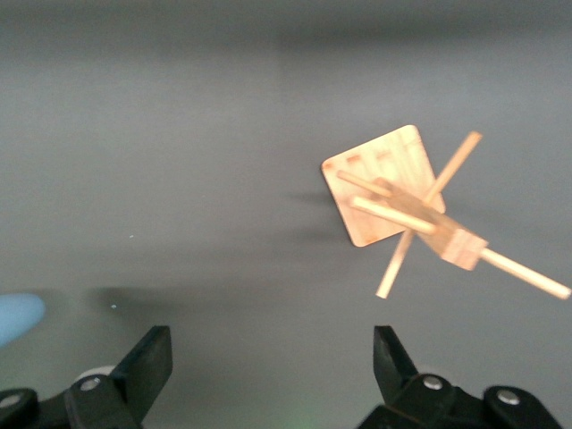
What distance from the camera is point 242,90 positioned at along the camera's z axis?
56.9 centimetres

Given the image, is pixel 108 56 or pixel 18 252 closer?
pixel 108 56

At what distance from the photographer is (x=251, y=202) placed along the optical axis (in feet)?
1.982

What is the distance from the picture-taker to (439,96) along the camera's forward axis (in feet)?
1.781

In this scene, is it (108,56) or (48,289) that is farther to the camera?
(48,289)

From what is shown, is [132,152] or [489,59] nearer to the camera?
[489,59]

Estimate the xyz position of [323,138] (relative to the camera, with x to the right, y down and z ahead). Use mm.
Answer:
(57, -128, 571)

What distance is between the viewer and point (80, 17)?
0.569 meters

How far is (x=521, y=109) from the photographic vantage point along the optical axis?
1.759 feet

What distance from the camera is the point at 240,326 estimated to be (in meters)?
0.653

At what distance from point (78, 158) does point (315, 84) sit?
0.441 metres

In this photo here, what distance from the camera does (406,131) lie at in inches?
21.50

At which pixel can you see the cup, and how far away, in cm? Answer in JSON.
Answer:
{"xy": [16, 318], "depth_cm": 59.5}

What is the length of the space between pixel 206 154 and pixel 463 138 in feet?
1.395

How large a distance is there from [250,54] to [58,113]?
14.05 inches

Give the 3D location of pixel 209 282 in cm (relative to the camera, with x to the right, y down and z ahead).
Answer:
(-14.6, 12.4, 64.1)

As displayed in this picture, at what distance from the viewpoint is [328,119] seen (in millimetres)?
565

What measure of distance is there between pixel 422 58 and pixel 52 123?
25.13 inches
